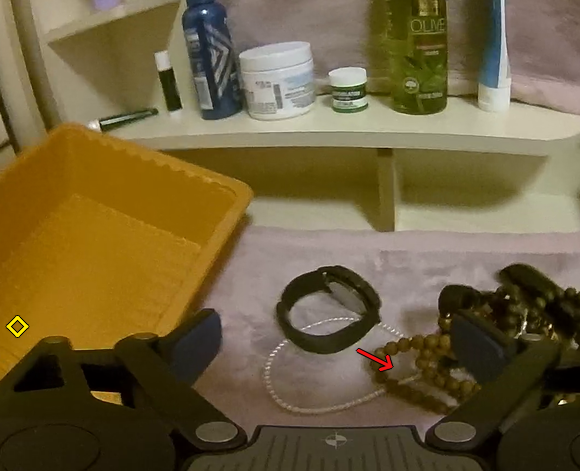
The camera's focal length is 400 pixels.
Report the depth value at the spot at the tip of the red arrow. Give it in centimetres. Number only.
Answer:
24.1
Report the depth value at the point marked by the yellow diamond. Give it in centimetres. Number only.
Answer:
25.7
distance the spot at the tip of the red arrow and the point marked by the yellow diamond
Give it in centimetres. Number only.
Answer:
27.7
